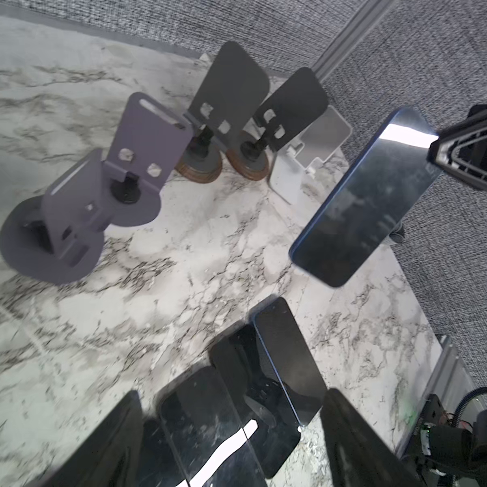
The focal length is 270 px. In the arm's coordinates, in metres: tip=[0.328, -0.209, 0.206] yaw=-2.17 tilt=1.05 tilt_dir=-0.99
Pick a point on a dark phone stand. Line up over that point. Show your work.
Dark phone stand: at (234, 85)
Spot straight below the gripper: (106, 402)
Gap right in the image ~ 0.058 m
Gap up in the image ~ 0.301 m
Image right, in the arm's axes = (cos(yaw), sin(yaw)) = (cos(-2.17), sin(-2.17)) = (-0.564, -0.826)
Image up, in the arm's axes = (-sin(yaw), cos(yaw)) = (0.826, -0.564)
Move = gap right * image right + gap up * image up = 0.058 * (-0.564, -0.826) + 0.301 * (0.826, -0.564) = (0.216, -0.218) m
Goal = tip + move = (0.328, -0.209) + (0.216, -0.218) = (0.544, -0.427) m
Length of the move = sqrt(0.216**2 + (-0.218)**2) = 0.307 m
Already lined up (within 0.02 m)? 0.307 >= 0.02, so no
